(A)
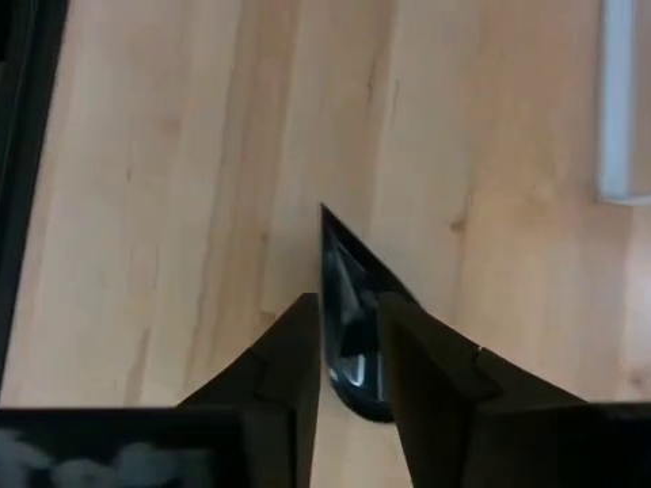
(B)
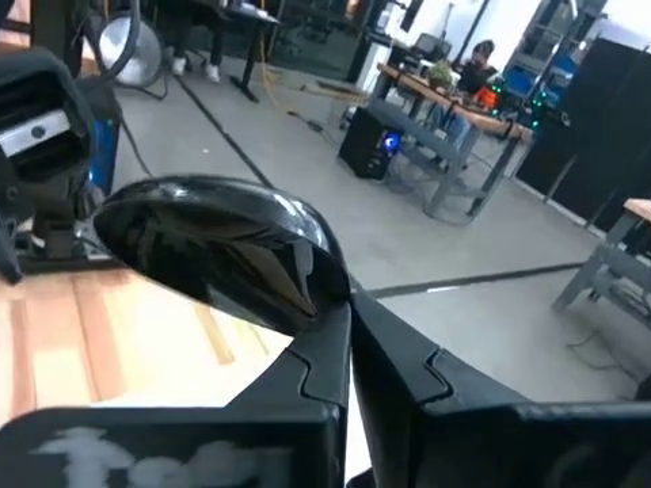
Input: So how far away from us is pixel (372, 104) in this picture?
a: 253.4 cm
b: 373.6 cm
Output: b
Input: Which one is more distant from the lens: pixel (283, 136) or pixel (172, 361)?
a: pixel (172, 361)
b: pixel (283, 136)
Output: b
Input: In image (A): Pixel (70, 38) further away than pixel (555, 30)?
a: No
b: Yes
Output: a
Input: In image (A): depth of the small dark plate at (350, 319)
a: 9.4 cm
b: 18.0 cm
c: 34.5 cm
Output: b
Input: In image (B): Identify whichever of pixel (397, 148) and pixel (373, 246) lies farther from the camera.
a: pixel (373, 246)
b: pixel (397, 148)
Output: b
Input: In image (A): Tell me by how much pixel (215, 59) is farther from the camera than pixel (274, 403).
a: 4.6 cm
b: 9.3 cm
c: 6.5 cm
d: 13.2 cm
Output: d
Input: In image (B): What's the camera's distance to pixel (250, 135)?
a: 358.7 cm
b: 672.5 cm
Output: a
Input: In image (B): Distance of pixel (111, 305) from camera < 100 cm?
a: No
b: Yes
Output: b
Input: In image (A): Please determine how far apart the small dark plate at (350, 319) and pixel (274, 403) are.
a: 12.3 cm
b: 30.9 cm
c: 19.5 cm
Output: a
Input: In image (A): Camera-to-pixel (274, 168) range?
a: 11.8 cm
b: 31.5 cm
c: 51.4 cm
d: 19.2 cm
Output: d
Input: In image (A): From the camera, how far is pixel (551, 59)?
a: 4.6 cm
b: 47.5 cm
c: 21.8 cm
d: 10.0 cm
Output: c
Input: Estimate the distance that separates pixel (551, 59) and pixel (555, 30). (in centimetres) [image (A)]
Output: 1.5 cm
